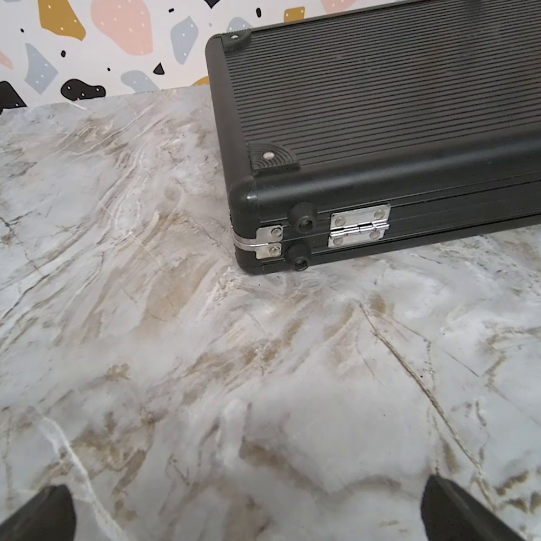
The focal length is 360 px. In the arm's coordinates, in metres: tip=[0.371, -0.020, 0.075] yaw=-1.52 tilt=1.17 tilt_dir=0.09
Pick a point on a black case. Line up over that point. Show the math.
Black case: pixel (501, 106)
Spot straight below the gripper: (263, 536)
Error right in the image ~ 0.137 m
Error up in the image ~ 0.175 m
Image right, in the arm's axes = (cos(yaw), sin(yaw)) = (cos(-1.52), sin(-1.52)) = (0.051, -0.999)
Image up, in the arm's axes = (-sin(yaw), cos(yaw)) = (0.999, 0.051)
Move = error right * image right + error up * image up = 0.137 * (0.051, -0.999) + 0.175 * (0.999, 0.051) = (0.182, -0.128) m
Goal = tip + move = (0.371, -0.020) + (0.182, -0.128) = (0.553, -0.148) m
Distance to move = sqrt(0.182**2 + (-0.128)**2) = 0.223 m
Lined up before the move (within 0.02 m)? 0.223 >= 0.02, so no
